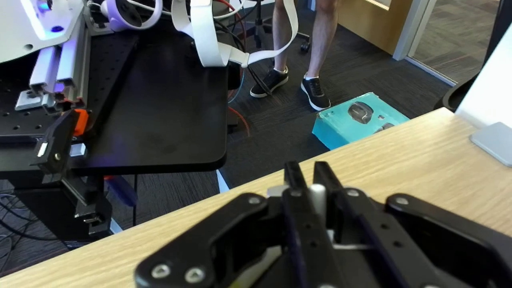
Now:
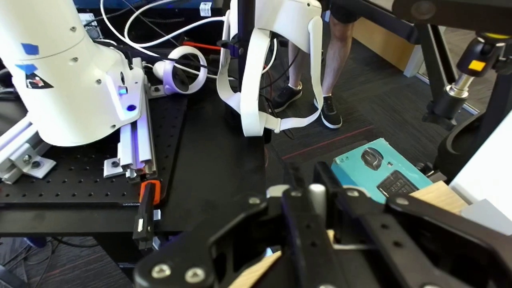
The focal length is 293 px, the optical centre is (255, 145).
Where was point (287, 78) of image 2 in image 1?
[273, 63]
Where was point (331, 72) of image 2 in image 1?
[317, 50]
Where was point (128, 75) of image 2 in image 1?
[60, 2]
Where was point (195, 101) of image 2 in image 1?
[150, 41]
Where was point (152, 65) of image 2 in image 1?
[99, 4]
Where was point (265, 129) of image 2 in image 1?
[230, 62]
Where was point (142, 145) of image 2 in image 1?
[64, 66]
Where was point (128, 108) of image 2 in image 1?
[52, 29]
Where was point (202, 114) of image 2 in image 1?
[155, 51]
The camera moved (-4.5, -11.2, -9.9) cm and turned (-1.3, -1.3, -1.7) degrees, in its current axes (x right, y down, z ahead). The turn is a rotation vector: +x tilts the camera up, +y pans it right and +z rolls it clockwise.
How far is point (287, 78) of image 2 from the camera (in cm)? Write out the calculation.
Match in image 1: (273, 63)
Lens distortion: small
Corrected for the turn = (273, 63) rotated by (1.3, 1.3, 1.7) degrees = (282, 56)
Shift in y = 56 - 78 = -22 px
Pixels from centre = 56 - 145 = -89 px
Depth = (focal length × move down - pixels from centre × move ahead) / shift = (293 × (-11.2) - (-89) × (-9.9)) / (-22) = (-3281.6 - 881.1) / (-22) = -4162.7 / (-22) = 189.2 cm
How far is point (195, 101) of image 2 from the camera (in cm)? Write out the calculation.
Match in image 1: (150, 41)
Lens distortion: small
Corrected for the turn = (150, 41) rotated by (1.3, 1.3, 1.7) degrees = (160, 31)
Shift in y = 31 - 101 = -70 px
Pixels from centre = 31 - 145 = -114 px
Depth = (focal length × move down - pixels from centre × move ahead) / shift = (293 × (-11.2) - (-114) × (-9.9)) / (-70) = (-3281.6 - 1128.6) / (-70) = -4410.2 / (-70) = 63.0 cm
